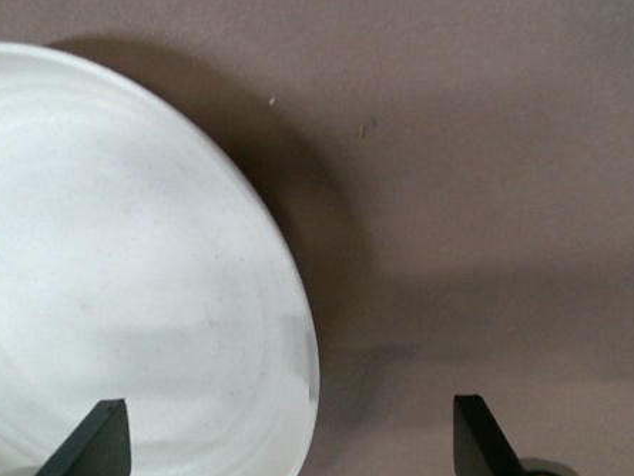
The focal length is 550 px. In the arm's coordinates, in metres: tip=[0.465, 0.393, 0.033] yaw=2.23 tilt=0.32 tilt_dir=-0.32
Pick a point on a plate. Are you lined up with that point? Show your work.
Plate: pixel (73, 254)
Going straight down, the gripper lands at: (305, 381)
Offset right in the image ≈ -0.096 m
Offset up in the image ≈ 0.028 m
Image right, in the arm's axes = (cos(yaw), sin(yaw)) = (cos(2.23), sin(2.23)) = (-0.612, 0.790)
Image up, in the arm's axes = (-sin(yaw), cos(yaw)) = (-0.790, -0.612)
Move = offset right * image right + offset up * image up = -0.096 * (-0.612, 0.790) + 0.028 * (-0.790, -0.612) = (0.037, -0.093) m
Target = tip + move = (0.465, 0.393) + (0.037, -0.093) = (0.502, 0.300) m
Distance to move = sqrt(0.037^2 + (-0.093)^2) = 0.100 m
Lined up (within 0.02 m)? 0.100 >= 0.02, so no
